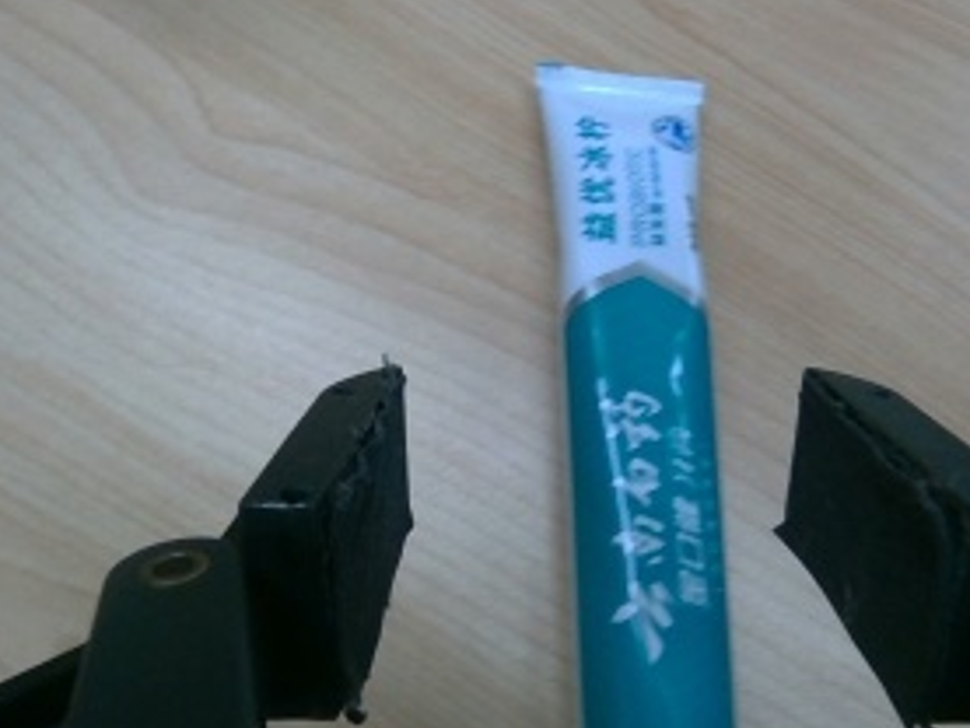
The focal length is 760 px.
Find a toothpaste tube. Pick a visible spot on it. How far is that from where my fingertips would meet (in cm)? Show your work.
Where the fingertips would meet: at (594, 418), depth ≈ 11.2 cm
Toothpaste tube: at (621, 120), depth ≈ 19.4 cm
Forward = object depth − fingertip depth = 19.4 − 11.2 = 8.2 cm
Right of the fingertips ≈ 1.3 cm
Down from the fingertips ≈ -7.1 cm
Total distance = √(forward² + right² + down²) = √(8.2² + 1.3² + (-7.1)²) = 10.9 cm
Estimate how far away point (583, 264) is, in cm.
17.6
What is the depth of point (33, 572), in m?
0.16
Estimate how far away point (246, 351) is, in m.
0.18
